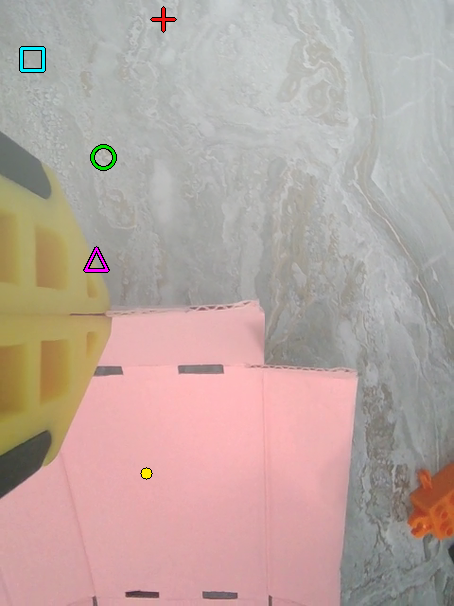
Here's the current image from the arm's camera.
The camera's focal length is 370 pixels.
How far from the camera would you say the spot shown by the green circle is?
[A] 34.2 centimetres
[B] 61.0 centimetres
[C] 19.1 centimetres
C
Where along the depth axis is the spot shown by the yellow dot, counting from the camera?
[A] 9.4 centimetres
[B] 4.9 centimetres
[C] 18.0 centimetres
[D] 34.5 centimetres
C
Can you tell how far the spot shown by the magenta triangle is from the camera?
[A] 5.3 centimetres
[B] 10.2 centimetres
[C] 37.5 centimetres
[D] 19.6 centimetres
D
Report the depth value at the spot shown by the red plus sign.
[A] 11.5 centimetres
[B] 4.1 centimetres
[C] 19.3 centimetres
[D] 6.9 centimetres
C
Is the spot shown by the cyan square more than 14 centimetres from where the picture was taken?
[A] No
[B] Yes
B
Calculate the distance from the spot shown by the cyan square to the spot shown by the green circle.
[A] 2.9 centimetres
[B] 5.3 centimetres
B
